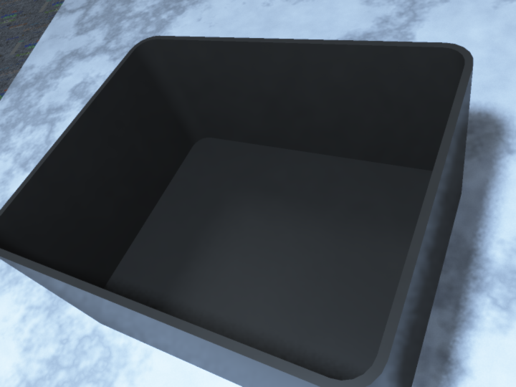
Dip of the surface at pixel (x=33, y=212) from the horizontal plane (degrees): 90
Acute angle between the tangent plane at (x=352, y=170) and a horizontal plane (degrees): 0
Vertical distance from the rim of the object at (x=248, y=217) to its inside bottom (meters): 0.120
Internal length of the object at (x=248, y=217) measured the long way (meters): 0.250
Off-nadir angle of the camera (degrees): 40
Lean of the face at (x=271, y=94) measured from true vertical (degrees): 0
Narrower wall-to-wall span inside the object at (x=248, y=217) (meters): 0.199
